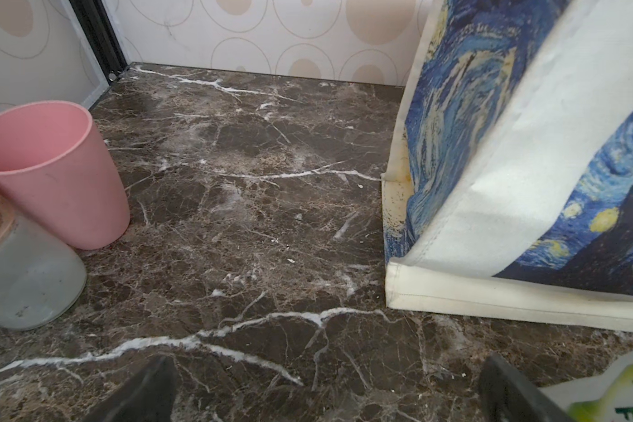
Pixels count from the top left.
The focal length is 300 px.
Operator: Which side of the cork-topped jar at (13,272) do I put my fingers on to slide it farther from the gripper, left or right, in the camera view?
A: right
B: left
Robot: A
Operator: If the gripper visits the pink cup and then comes home, is the outward part of the trip rightward as seen from the wrist camera?
A: no
B: yes
Robot: A
